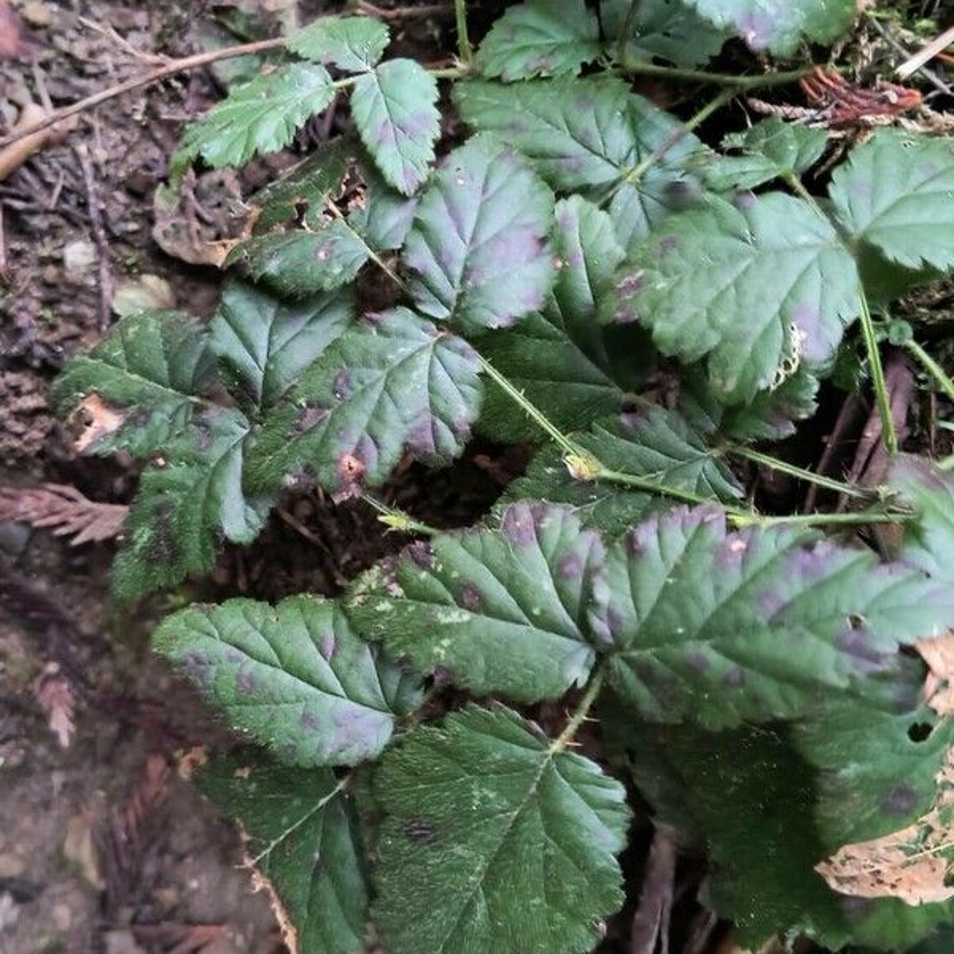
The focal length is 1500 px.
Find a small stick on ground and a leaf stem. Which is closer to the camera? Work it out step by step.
Small stick on ground: at (97, 237), depth ≈ 35.1 cm
Leaf stem: at (878, 376), depth ≈ 29.2 cm
Comparison: 29.2 < 35.1
Answer: leaf stem
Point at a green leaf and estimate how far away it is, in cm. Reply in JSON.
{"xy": [290, 676], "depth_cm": 30.1}
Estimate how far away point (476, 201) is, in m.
0.303
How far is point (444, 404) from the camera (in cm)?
29.9
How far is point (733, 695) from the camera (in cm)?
26.9
